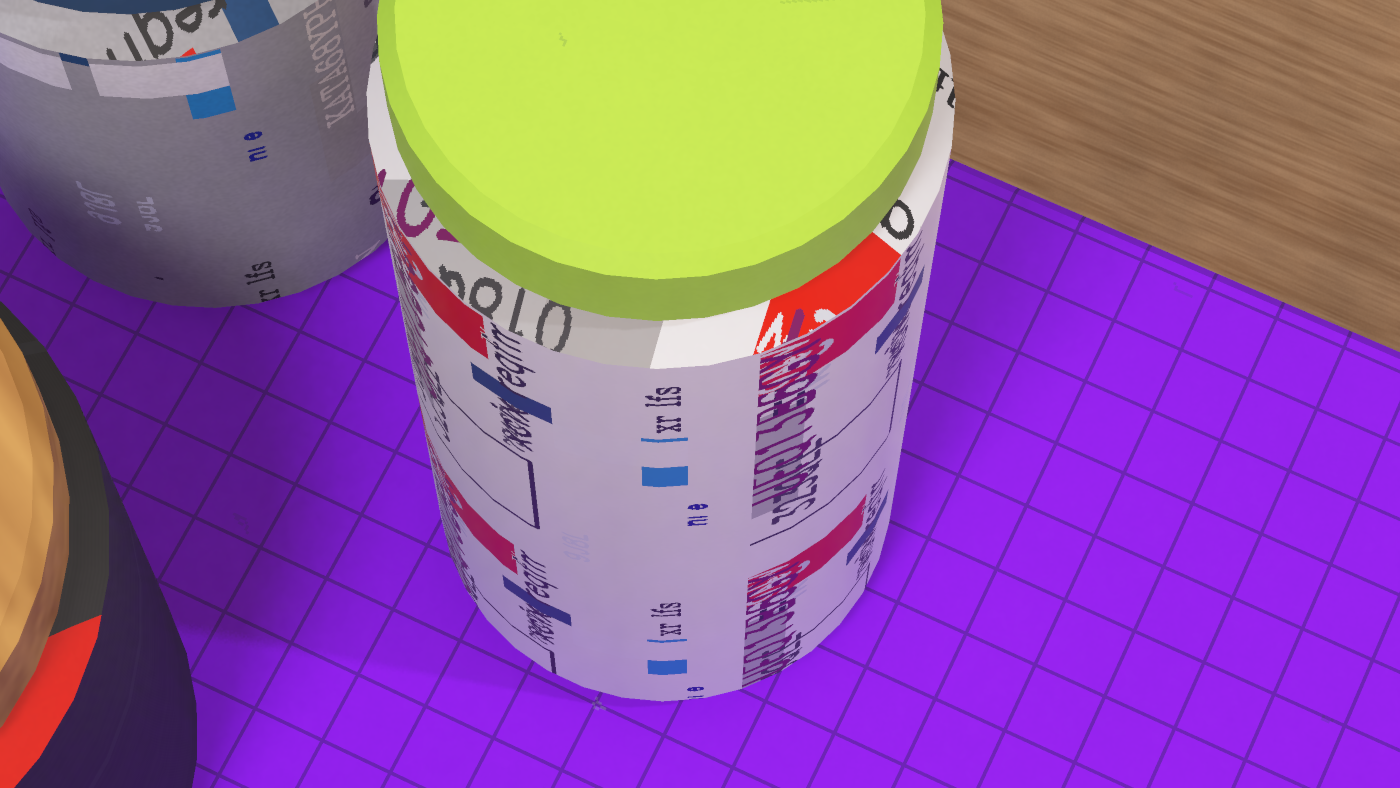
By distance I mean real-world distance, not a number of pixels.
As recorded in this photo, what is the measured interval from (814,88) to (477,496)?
97 millimetres

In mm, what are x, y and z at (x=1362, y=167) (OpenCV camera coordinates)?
(245, -84, 1285)

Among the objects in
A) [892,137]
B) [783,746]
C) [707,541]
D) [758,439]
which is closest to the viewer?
[892,137]

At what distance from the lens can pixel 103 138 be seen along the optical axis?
457 millimetres

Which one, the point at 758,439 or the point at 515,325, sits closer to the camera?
the point at 515,325

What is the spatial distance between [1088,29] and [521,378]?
94.6 centimetres

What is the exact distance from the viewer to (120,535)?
1.380 ft

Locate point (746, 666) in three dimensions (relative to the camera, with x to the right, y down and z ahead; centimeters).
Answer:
(0.6, 3.8, 47.8)

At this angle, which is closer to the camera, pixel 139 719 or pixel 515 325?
pixel 515 325

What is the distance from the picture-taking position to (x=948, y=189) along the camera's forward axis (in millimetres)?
523

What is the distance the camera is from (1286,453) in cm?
50.7

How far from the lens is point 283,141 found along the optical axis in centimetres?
46.5

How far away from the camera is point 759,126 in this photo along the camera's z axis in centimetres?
36.0

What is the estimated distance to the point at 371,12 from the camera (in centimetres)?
45.4

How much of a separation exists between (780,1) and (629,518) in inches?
3.07

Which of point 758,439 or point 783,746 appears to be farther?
point 783,746

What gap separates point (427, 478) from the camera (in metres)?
0.505

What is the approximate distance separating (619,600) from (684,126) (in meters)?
0.103

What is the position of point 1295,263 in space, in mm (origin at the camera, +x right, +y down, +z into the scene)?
(218, -48, 1271)

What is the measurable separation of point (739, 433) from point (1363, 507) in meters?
0.145

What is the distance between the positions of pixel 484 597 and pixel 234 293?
62mm

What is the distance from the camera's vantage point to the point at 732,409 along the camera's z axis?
1.265 ft

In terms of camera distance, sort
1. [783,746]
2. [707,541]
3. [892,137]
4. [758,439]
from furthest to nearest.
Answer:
[783,746]
[707,541]
[758,439]
[892,137]
